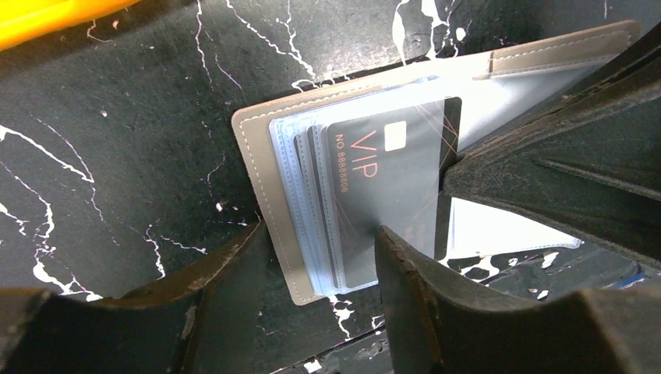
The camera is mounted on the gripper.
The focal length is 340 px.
Input: Is the card holder located at [574, 52] or the wallet located at [350, 146] nearer my end effector? Answer in JSON.
Output: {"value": "wallet"}
Input: aligned with the dark VIP card located at [391, 148] within 2.7 centimeters? Answer in JSON.
Output: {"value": false}
Input: Guess how far the dark VIP card located at [391, 148] is from the lens. Report lengths in centimeters. Answer in JSON.
Output: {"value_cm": 13.2}
